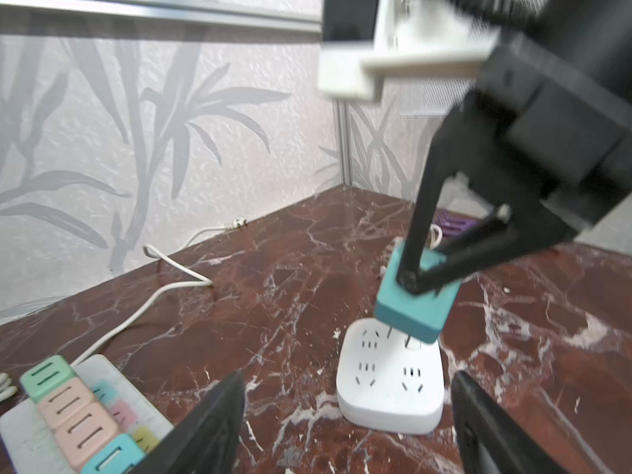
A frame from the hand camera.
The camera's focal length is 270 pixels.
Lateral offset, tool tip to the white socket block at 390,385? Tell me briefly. Looks like 1.5 inches to the right.
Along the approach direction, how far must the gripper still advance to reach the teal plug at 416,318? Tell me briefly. 2.2 inches from the fingertips.
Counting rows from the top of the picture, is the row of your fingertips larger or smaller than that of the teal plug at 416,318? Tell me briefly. The row number is larger for the fingertips.
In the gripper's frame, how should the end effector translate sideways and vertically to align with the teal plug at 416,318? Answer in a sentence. The alignment correction needed for the teal plug at 416,318 in the end effector's frame is 1.6 inches to the right and 0.9 inches down.
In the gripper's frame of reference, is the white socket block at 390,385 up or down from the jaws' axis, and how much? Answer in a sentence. The gripper's vertical error to the white socket block at 390,385, expressed in its own frame, is 5.2 inches down.
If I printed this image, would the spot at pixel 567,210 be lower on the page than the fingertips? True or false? False.
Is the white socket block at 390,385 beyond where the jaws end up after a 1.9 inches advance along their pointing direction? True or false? True.
